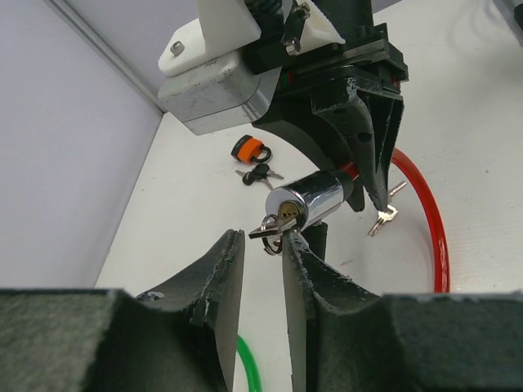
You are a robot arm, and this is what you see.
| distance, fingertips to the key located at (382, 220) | 246 mm |
